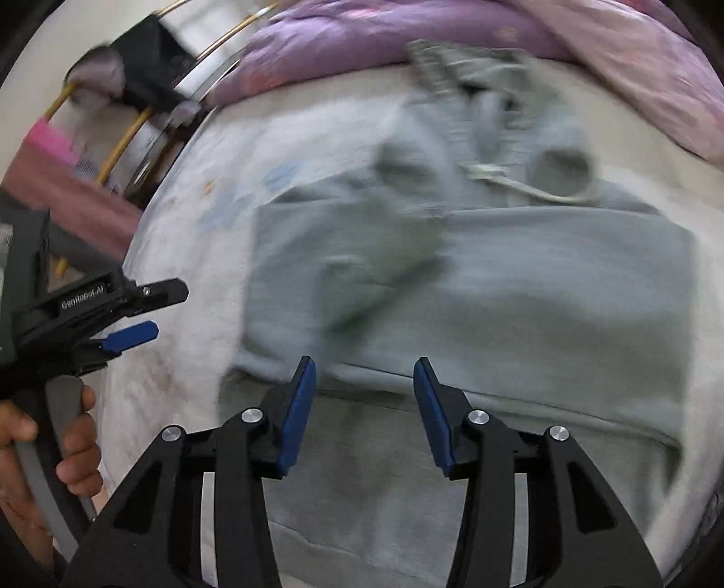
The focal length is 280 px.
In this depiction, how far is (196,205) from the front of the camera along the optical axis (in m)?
0.371

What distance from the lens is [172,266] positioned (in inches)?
13.38

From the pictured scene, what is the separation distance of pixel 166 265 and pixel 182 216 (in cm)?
8.9

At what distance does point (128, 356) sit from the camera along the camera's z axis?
1.095 ft

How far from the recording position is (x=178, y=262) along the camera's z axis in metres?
0.337

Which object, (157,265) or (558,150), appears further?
(157,265)

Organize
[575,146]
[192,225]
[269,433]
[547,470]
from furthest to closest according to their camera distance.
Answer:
1. [192,225]
2. [575,146]
3. [269,433]
4. [547,470]

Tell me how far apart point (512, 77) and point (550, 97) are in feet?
0.168

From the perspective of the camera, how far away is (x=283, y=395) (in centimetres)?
8.8

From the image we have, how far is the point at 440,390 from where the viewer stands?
0.295 ft

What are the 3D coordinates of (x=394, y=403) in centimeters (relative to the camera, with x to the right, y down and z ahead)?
(2.1, 7.5, 18.3)

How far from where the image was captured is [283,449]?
6.6 centimetres

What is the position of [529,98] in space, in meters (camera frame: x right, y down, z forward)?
(0.184, -0.219, 0.212)

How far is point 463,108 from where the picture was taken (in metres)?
0.234

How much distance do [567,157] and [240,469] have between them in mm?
300

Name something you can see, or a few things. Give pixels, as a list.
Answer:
- grey hooded sweatshirt (497,289)

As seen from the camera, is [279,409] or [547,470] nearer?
[547,470]

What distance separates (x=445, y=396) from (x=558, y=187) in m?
0.205
